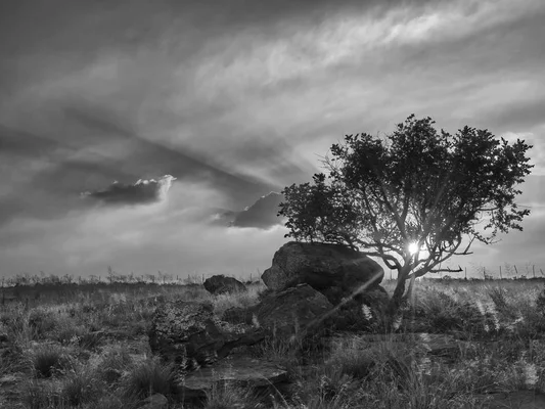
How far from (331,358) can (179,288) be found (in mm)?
30704

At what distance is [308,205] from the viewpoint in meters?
21.9

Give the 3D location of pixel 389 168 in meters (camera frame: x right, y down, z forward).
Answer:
(4.91, -1.53, 20.80)

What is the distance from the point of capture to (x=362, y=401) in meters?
7.36

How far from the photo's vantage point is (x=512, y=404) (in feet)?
22.5

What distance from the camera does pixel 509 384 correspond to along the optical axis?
7617mm

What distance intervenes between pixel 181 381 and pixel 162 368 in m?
0.53

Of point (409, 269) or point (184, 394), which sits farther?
point (409, 269)

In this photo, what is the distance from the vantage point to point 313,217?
21.9 meters

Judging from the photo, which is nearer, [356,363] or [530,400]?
[530,400]

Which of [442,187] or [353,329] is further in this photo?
[442,187]

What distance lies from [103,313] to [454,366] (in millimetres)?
14297

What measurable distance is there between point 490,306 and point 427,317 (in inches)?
97.4

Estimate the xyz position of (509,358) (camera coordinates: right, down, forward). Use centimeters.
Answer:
(473, 307, 981)

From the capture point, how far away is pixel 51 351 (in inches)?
415

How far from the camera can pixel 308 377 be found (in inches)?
349

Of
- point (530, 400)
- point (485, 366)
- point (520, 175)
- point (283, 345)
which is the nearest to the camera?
point (530, 400)

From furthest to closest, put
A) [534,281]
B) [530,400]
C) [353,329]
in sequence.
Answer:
[534,281] > [353,329] > [530,400]

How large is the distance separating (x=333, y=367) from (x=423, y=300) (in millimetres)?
12152

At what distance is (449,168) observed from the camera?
797 inches

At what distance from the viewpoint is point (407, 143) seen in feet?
67.5

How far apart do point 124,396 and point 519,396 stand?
6010 mm

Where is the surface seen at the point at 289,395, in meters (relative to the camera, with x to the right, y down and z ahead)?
(0.29, 3.16, 8.23)
